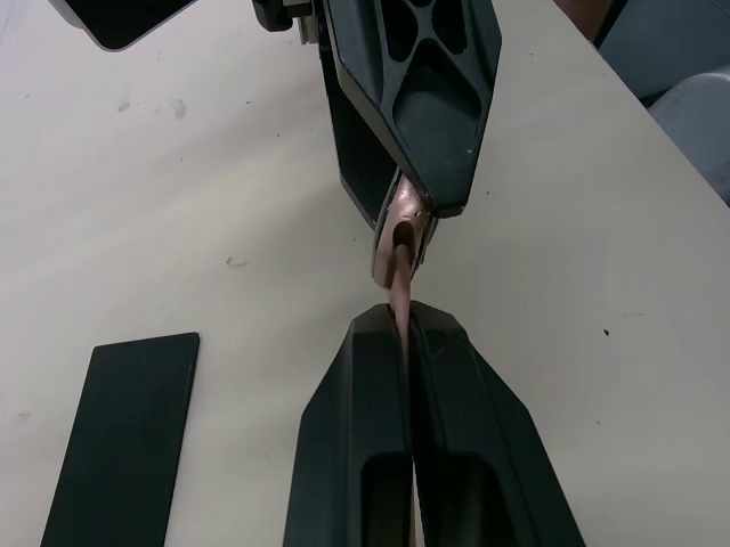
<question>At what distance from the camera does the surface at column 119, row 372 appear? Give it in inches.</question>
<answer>8 inches</answer>
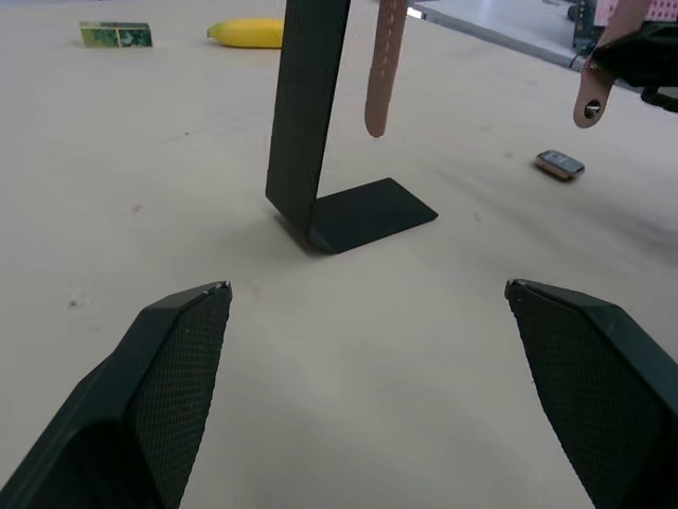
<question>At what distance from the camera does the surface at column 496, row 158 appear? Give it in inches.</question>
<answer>15 inches</answer>
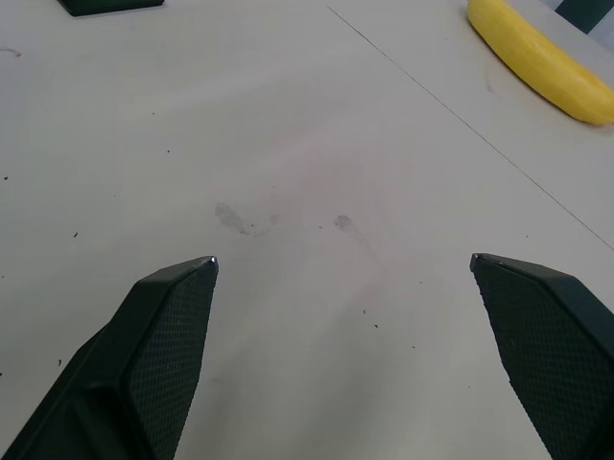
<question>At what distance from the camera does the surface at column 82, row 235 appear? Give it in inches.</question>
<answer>5 inches</answer>
